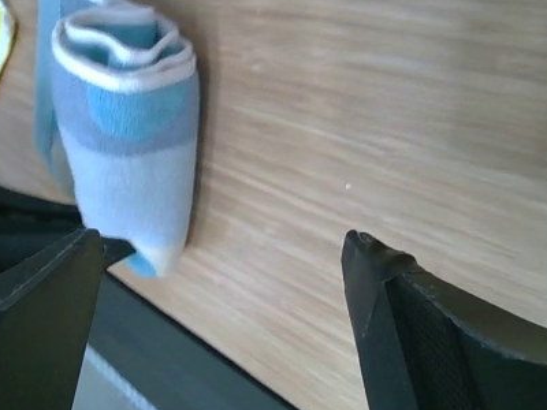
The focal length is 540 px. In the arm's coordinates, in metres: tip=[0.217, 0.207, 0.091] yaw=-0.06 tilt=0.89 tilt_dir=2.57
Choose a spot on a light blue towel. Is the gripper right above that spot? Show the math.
Light blue towel: pixel (116, 85)
Spot straight below the gripper: (378, 155)
Offset right in the picture ≈ -0.091 m
Offset up in the picture ≈ 0.016 m
Picture right, in the arm's axes = (cos(yaw), sin(yaw)) = (cos(-0.06), sin(-0.06)) = (0.998, -0.060)
Picture up, in the arm's axes = (-sin(yaw), cos(yaw)) = (0.060, 0.998)
Move = offset right * picture right + offset up * picture up = -0.091 * (0.998, -0.060) + 0.016 * (0.060, 0.998) = (-0.090, 0.021) m
New position = tip + move = (0.217, 0.207) + (-0.090, 0.021) = (0.127, 0.228) m
Distance to move = sqrt((-0.090)^2 + 0.021^2) = 0.092 m
Lined up (within 0.02 m)? 0.092 >= 0.02, so no
